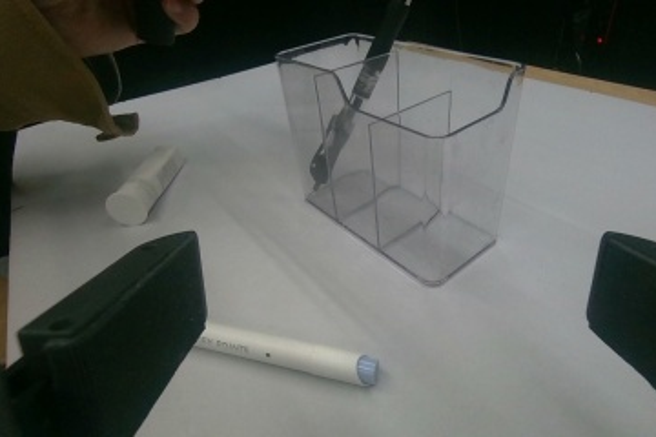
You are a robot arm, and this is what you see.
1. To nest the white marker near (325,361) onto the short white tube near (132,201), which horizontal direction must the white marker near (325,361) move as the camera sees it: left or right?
Left
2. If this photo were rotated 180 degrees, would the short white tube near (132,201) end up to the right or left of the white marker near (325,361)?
Right
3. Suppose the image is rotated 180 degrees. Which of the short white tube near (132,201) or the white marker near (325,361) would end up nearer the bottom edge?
The short white tube
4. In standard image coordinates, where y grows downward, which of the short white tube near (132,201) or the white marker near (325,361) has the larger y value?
The white marker
